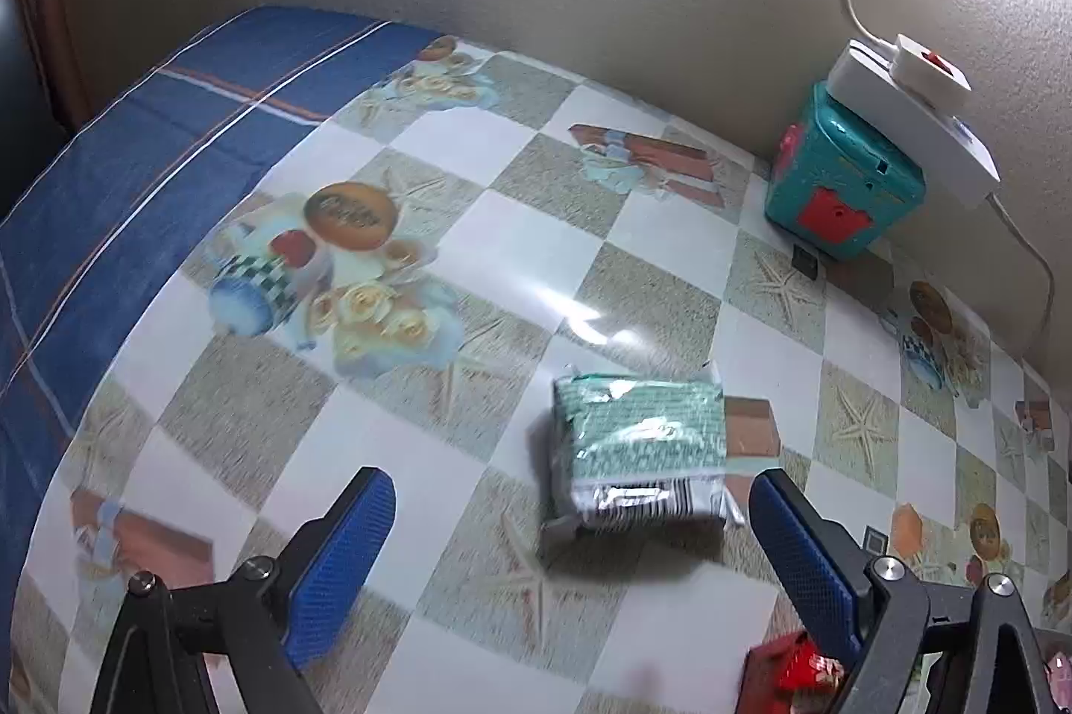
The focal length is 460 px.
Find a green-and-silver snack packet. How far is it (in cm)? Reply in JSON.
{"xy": [638, 452], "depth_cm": 14.6}
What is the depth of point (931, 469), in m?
0.20
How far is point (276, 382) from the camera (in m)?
0.15
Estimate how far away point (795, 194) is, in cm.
23.6
